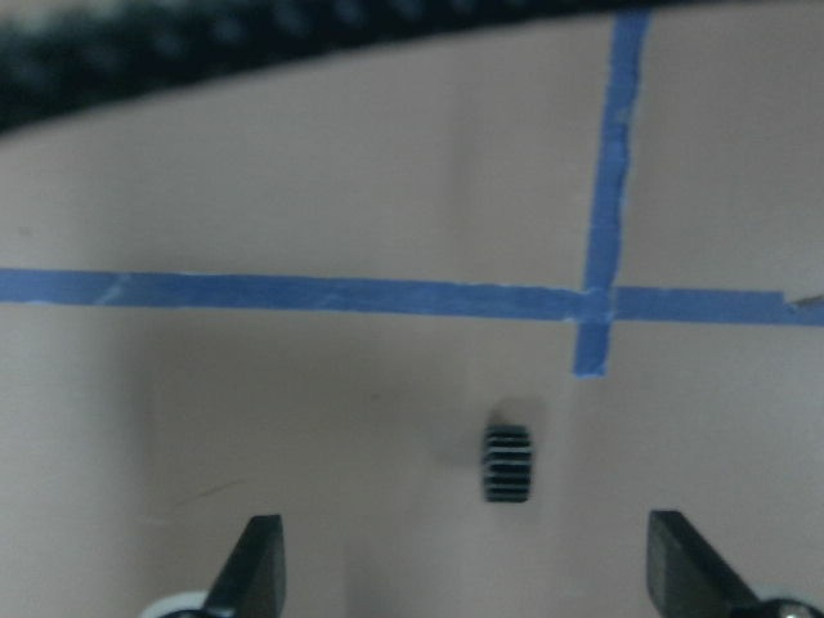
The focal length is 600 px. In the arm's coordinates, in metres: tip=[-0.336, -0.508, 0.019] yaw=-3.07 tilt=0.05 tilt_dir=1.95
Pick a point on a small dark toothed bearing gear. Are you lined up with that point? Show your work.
Small dark toothed bearing gear: at (507, 444)
Going straight down, the gripper lands at: (454, 482)
Gap right in the image ≈ 0.015 m
Gap up in the image ≈ 0.016 m
Image right, in the arm's axes = (cos(yaw), sin(yaw)) = (cos(-3.07), sin(-3.07)) = (-0.997, -0.072)
Image up, in the arm's axes = (-sin(yaw), cos(yaw)) = (0.072, -0.997)
Move = gap right × image right + gap up × image up = 0.015 × (-0.997, -0.072) + 0.016 × (0.072, -0.997) = (-0.014, -0.017) m
Target = tip + move = (-0.336, -0.508) + (-0.014, -0.017) = (-0.350, -0.525) m
Length of the move = √((-0.014)² + (-0.017)²) = 0.022 m
Lined up (within 0.02 m)? 0.022 ≥ 0.02, so no
